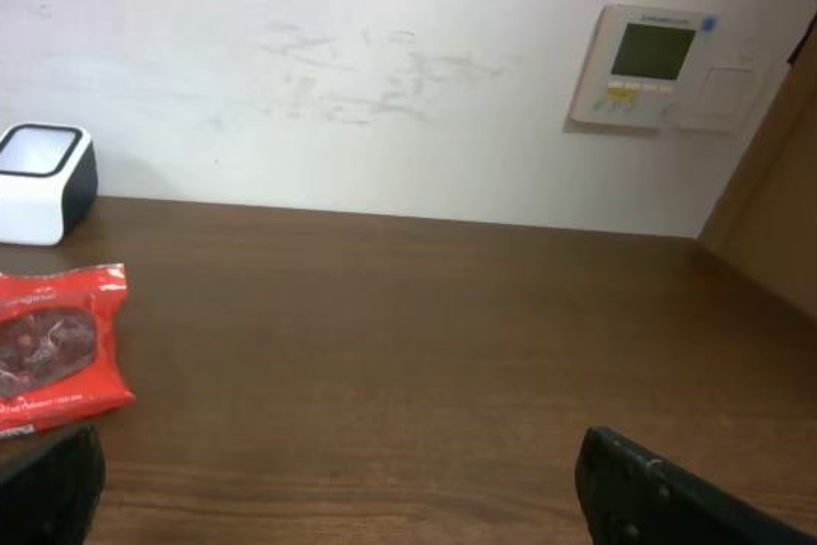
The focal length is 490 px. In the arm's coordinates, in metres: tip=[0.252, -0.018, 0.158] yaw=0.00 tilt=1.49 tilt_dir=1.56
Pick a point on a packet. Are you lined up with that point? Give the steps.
Packet: pixel (37, 379)
Spot straight below the gripper: below the picture
Gap right in the picture ≈ -0.169 m
Gap up in the picture ≈ 0.157 m
Picture right, in the arm's axes = (cos(yaw), sin(yaw)) = (cos(0.00), sin(0.00)) = (1.000, 0.000)
Picture up, in the arm's axes = (-sin(yaw), cos(yaw)) = (0.000, 1.000)
Move = gap right × picture right + gap up × picture up = -0.169 × (1.000, 0.000) + 0.157 × (0.000, 1.000) = (-0.169, 0.157) m
Goal = tip + move = (0.252, -0.018) + (-0.169, 0.157) = (0.083, 0.139) m
Length of the move = √((-0.169)² + 0.157²) = 0.231 m
Lined up (within 0.02 m)? 0.231 ≥ 0.02, so no
